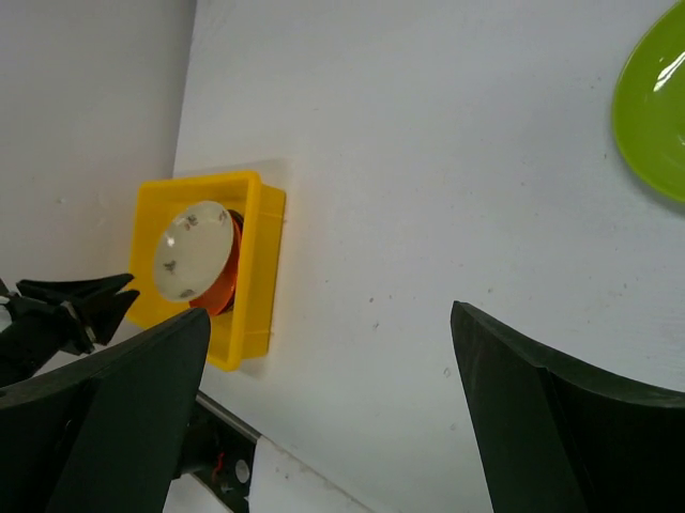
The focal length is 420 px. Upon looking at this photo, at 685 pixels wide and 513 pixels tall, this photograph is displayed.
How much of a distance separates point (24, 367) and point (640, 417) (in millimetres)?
542

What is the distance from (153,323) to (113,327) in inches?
7.09

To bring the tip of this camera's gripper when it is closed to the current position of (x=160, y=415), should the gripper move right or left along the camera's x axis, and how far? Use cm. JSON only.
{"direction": "left", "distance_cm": 4.3}

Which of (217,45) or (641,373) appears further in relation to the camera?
(217,45)

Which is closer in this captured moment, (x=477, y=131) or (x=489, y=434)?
(x=489, y=434)

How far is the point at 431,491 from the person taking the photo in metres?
0.371

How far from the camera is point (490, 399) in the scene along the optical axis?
0.362 feet

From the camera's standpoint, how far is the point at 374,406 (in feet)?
1.386

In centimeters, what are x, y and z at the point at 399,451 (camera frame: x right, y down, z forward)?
(5.2, 18.1, 39.7)

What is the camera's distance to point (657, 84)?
0.273m

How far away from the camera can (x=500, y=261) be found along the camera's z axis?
1.130ft

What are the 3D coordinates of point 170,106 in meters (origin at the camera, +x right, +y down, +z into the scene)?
(-0.339, -0.299, 0.818)

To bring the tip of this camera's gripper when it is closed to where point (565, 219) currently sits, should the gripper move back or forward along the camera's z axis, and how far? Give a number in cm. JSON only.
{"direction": "forward", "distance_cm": 16.4}

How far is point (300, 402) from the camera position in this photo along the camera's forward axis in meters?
0.498

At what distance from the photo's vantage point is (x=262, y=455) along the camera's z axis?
1.759ft

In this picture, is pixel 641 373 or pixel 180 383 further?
pixel 641 373

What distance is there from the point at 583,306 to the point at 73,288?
0.539 m

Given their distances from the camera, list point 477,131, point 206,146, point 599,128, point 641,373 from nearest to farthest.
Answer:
point 641,373 → point 599,128 → point 477,131 → point 206,146

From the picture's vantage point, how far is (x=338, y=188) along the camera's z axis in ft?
1.580

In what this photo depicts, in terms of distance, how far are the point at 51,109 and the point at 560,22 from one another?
74.6 cm

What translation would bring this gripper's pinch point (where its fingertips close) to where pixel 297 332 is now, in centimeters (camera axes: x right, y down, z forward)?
(-5.2, 6.9, 36.3)

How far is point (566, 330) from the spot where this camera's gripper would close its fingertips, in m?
0.232

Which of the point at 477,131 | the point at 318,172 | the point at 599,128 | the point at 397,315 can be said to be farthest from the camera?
the point at 318,172

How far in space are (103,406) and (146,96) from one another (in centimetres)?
84.1

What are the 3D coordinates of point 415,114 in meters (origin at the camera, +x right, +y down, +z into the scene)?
(0.070, -0.143, 0.415)

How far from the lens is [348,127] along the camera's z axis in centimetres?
47.8

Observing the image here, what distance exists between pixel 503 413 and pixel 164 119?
0.864m
